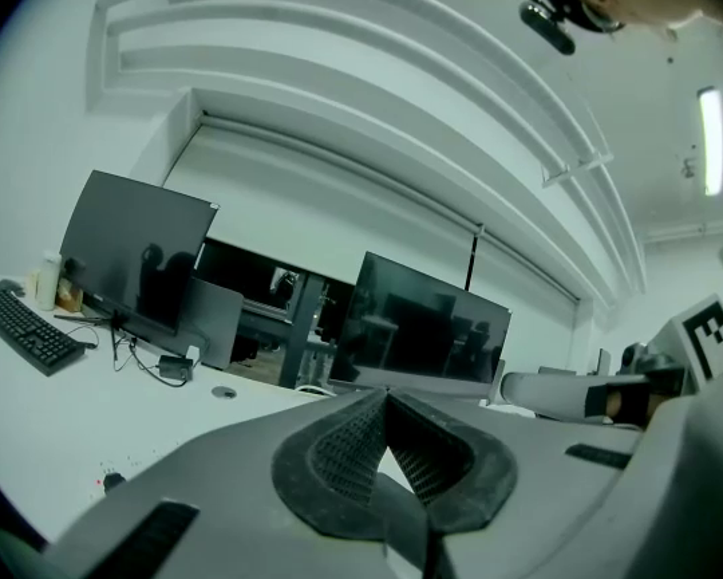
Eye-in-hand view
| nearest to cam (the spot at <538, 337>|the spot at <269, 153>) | spot at <269, 153> |
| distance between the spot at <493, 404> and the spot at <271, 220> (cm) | 136 |
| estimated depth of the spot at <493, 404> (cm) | 79 |
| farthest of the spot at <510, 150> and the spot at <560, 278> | spot at <560, 278> |
